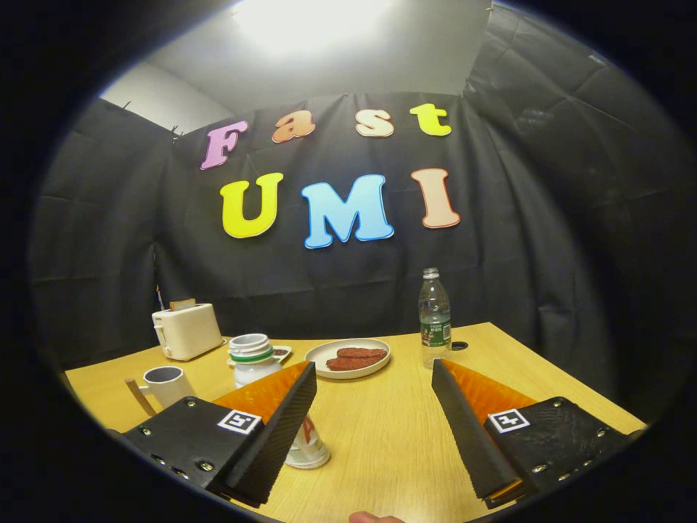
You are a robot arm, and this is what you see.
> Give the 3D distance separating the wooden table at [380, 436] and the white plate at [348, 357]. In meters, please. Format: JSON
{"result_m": 0.274}
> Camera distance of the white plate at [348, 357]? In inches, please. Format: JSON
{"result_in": 19.4}
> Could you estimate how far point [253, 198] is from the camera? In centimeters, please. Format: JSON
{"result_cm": 88.9}
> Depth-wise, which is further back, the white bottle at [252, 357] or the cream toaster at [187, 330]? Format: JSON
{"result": "cream toaster"}
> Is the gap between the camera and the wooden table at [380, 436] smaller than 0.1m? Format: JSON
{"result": false}
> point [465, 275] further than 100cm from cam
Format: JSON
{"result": false}
